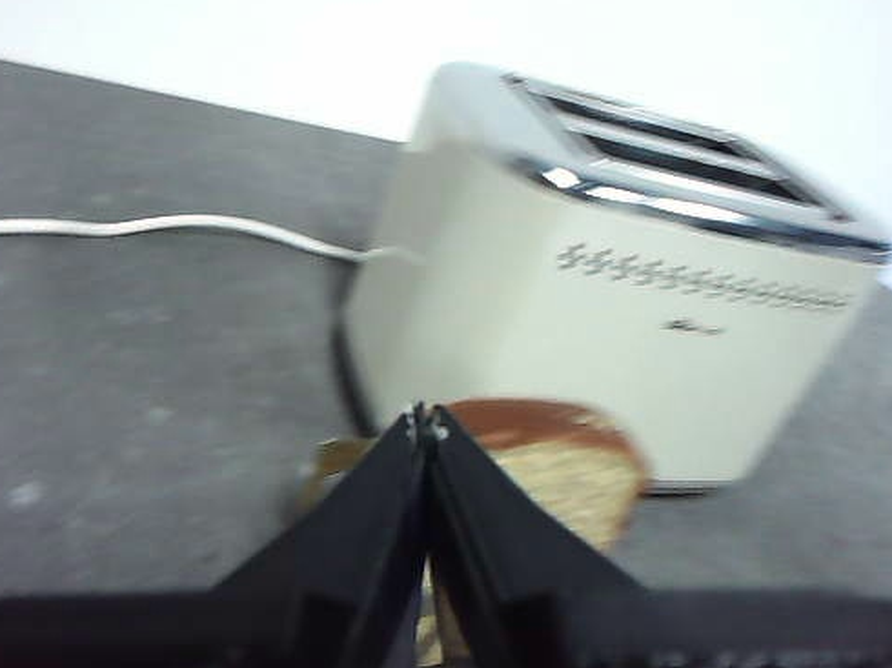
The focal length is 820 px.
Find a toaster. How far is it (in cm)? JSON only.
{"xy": [630, 303], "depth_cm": 36.9}
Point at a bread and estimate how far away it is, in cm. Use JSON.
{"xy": [557, 468], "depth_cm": 24.5}
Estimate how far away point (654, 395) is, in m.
0.41
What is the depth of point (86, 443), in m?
0.37
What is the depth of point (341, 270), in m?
0.58
